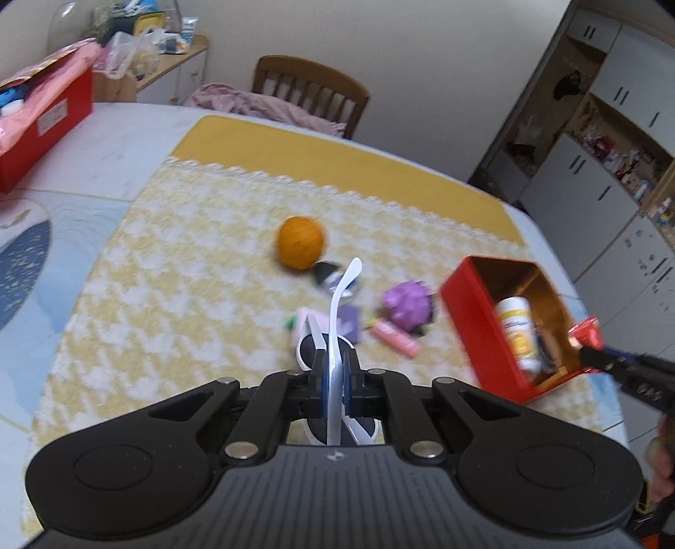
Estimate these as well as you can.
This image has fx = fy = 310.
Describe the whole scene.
A table covered with a yellow and cream patterned cloth holds an orange, a purple bumpy object, a pink tube and a red box with a white bottle inside. A black gripper is in the foreground, and another black gripper is holding something red at the right. Behind the table are a wooden chair, a plain wall and white cabinets.

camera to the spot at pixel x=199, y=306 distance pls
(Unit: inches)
about 10.8 in

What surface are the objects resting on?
A table with a patterned cloth

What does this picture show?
A black gripper reaches over a table with a yellow and cream patterned cloth, where an orange, a red box and several small objects are lying.

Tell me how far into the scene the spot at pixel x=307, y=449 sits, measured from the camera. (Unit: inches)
about 2.4 in

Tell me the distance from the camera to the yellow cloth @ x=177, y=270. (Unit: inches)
about 11.4 in

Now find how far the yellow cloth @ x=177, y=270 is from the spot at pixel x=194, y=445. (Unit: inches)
about 10.5 in

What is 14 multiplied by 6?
14 multiplied by 6 is 84.

